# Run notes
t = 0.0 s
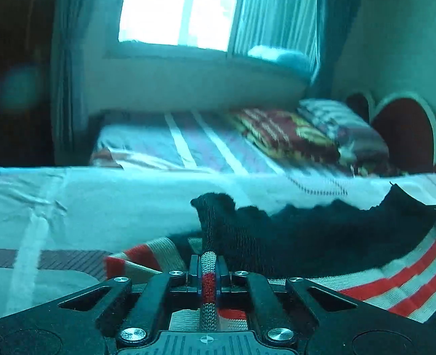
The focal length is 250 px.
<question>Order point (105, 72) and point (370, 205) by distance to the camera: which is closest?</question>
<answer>Point (370, 205).</answer>
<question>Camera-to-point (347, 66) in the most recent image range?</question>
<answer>Around 1.90m.</answer>
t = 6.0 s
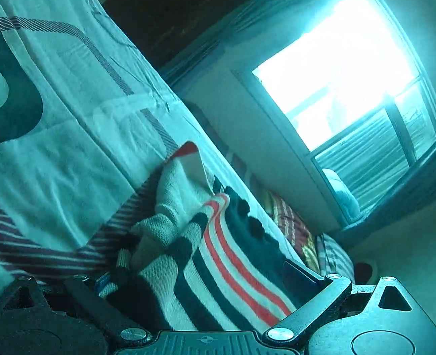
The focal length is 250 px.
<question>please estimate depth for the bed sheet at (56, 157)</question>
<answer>Around 0.13m.</answer>
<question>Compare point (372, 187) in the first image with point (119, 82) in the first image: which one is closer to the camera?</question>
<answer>Point (372, 187) in the first image.</answer>
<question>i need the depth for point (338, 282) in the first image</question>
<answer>Around 0.19m.</answer>
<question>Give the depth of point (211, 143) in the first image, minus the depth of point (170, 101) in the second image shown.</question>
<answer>0.92m.</answer>
